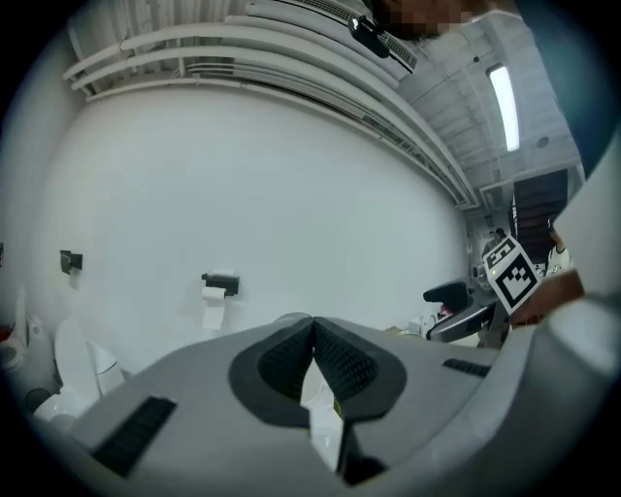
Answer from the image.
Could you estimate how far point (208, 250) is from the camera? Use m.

0.650 m

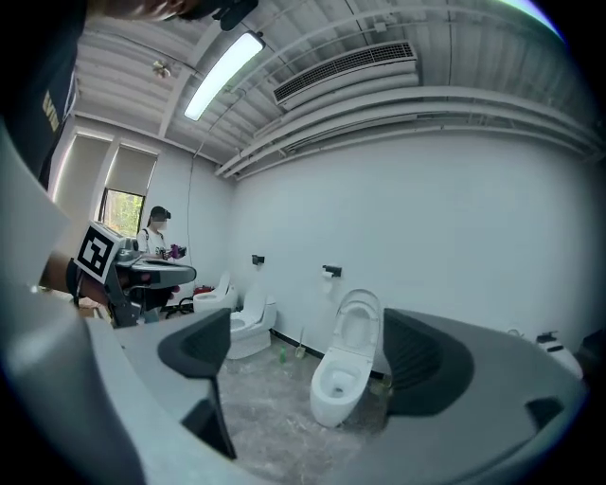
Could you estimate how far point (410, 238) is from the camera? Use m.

1.024 m

